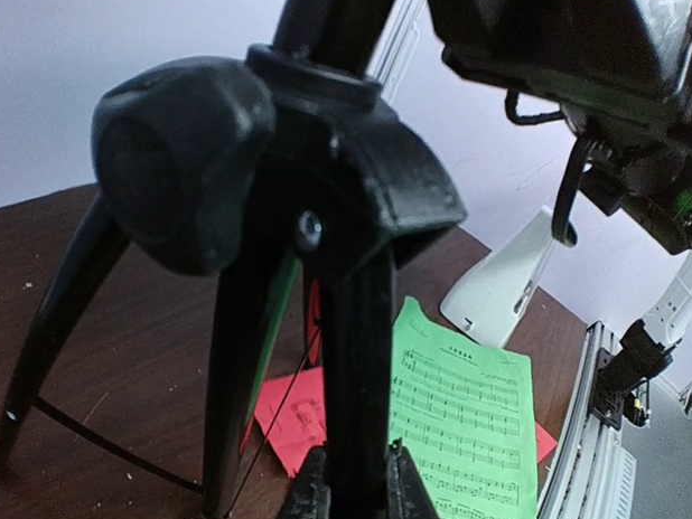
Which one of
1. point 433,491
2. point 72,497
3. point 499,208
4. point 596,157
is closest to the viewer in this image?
point 596,157

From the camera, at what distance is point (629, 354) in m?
0.46

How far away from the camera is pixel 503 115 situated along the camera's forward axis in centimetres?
71.0

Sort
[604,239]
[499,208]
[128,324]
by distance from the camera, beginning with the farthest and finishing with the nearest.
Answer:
1. [499,208]
2. [604,239]
3. [128,324]

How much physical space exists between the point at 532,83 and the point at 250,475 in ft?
1.00

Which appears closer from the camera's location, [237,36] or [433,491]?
[433,491]

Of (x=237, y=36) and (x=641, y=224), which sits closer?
(x=641, y=224)

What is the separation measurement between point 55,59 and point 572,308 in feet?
3.32

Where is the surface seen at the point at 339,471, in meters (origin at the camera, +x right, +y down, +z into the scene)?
(-0.001, 0.043, 0.068)

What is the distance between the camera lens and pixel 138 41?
1.338 ft

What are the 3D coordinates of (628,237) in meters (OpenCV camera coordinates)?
(0.564, -0.048, 0.606)

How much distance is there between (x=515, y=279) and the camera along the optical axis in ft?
1.46

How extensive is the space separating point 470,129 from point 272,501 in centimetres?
77.8

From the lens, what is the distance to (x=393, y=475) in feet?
0.23

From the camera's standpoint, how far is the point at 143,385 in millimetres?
284

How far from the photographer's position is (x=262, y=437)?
0.29 meters

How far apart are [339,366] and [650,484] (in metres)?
0.61

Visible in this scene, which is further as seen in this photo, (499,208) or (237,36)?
(499,208)

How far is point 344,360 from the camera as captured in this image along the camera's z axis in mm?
60

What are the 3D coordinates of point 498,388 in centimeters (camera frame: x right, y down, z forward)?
(18.5, 15.7, 41.3)

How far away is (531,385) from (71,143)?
702 millimetres

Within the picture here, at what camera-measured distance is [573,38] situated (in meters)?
0.06

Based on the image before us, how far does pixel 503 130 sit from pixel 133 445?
0.81m
